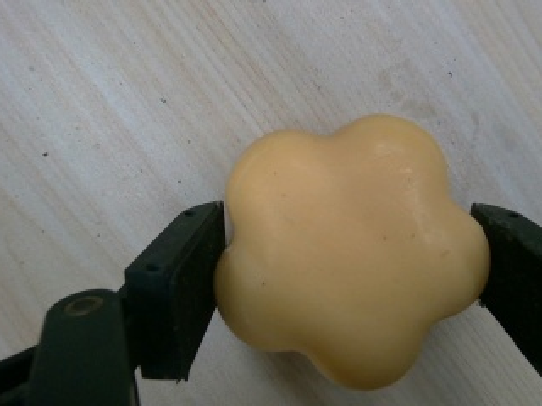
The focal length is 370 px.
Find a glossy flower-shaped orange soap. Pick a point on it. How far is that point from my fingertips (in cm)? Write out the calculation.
Where the fingertips would meet: pixel (341, 224), depth: about 11.2 cm
Glossy flower-shaped orange soap: pixel (354, 263), depth: about 7.2 cm
Ahead = object depth - fingertip depth = 7.2 - 11.2 = -4.0 cm
Right of the fingertips: about -0.1 cm
Down from the fingertips: about 0.5 cm
Straight-line distance = sqrt(ahead^2 + right^2 + down^2) = sqrt((-4.0)^2 + (-0.1)^2 + 0.5^2) = 4.0 cm
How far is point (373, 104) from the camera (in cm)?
11.2
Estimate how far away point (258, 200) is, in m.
0.075
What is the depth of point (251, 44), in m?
0.110
